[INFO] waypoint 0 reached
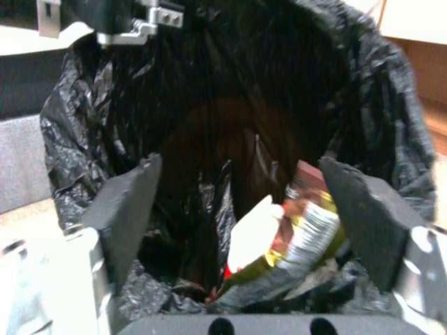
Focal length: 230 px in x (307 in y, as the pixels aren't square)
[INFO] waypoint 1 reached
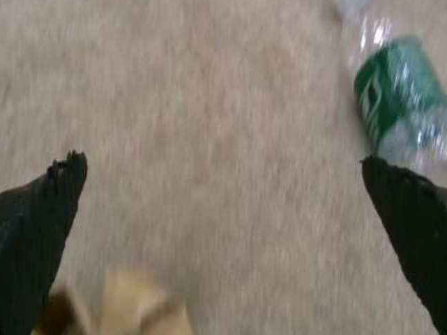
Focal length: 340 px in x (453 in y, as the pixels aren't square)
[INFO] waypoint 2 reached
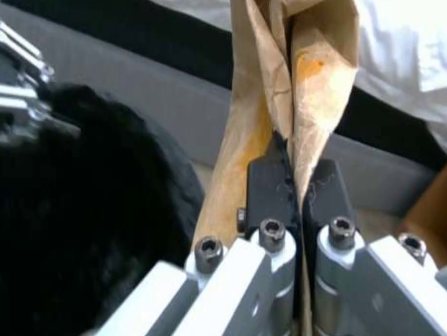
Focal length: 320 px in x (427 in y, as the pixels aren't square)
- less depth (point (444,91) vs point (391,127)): point (444,91)
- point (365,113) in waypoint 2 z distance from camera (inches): 35.8
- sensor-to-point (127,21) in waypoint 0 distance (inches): 7.0
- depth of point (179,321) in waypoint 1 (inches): 6.0
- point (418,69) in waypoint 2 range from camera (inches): 27.9
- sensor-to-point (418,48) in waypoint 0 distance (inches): 41.6
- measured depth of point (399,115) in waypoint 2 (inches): 36.5
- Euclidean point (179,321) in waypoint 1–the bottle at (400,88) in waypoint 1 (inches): 8.7
